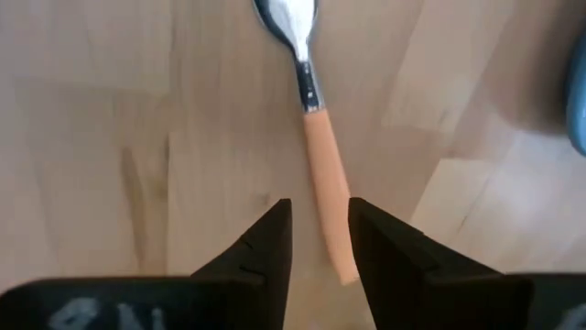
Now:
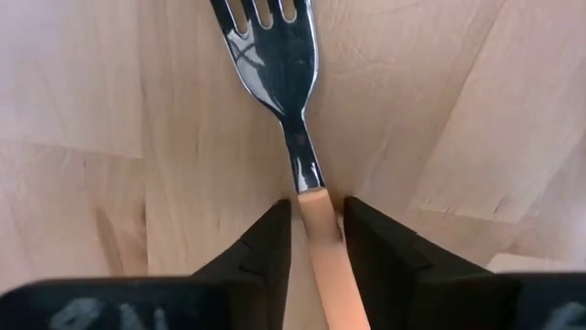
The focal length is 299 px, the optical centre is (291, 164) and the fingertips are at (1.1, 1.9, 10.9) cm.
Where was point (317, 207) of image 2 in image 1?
[319, 128]
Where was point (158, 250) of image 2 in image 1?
[178, 186]
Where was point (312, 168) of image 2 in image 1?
[316, 90]
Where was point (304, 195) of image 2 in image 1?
[309, 116]
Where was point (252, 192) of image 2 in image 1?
[263, 124]
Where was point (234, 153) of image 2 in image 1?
[249, 87]
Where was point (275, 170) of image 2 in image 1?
[282, 103]
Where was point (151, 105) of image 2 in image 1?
[181, 42]
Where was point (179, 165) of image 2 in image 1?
[202, 99]
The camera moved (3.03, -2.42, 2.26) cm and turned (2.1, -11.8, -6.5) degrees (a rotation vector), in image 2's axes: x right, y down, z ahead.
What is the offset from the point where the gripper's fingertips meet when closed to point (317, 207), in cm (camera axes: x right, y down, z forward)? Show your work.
Same point in image 1: (319, 128)
Lens distortion: small
Corrected for the turn = (319, 128) rotated by (-2.1, 11.8, 6.5) degrees = (386, 145)
Parallax in x = 386 - 317 = 69 px
Pixels from centre = 386 - 291 = 95 px
Depth = (focal length * move right - pixels from centre * move ahead) / parallax = (299 * 3.03 - 95 * 2.26) / 69 = (905.97 - 214.7) / 69 = 691.27 / 69 = 10.0 cm
Right of the camera = (x - centre x) * depth / focal length = (317 - 291) * 10.0 / 299 = 0.9 cm
Down from the camera = (y - centre y) * depth / focal length = (207 - 164) * 10.0 / 299 = 1.4 cm
Offset = (right, down, depth) - fingertips = (0.9, 1.4, 10.0) - (1.1, 1.9, 10.9) = (-0.2, -0.5, -0.9) cm
Between the fingers? yes
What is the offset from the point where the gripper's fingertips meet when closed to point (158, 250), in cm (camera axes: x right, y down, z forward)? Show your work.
Same point in image 1: (178, 186)
Lens distortion: small
Corrected for the turn = (178, 186) rotated by (-2.1, 11.8, 6.5) degrees = (242, 187)
Parallax in x = 242 - 158 = 84 px
Pixels from centre = 242 - 291 = -49 px
Depth = (focal length * move right - pixels from centre * move ahead) / parallax = (299 * 3.03 - (-49) * 2.26) / 84 = (905.97 - (-110.74)) / 84 = 1016.71 / 84 = 12.1 cm
Right of the camera = (x - centre x) * depth / focal length = (158 - 291) * 12.1 / 299 = -5.4 cm
Down from the camera = (y - centre y) * depth / focal length = (250 - 164) * 12.1 / 299 = 3.5 cm
Offset = (right, down, depth) - fingertips = (-5.4, 3.5, 12.1) - (1.1, 1.9, 10.9) = (-6.5, 1.6, 1.2) cm
Between the fingers? no
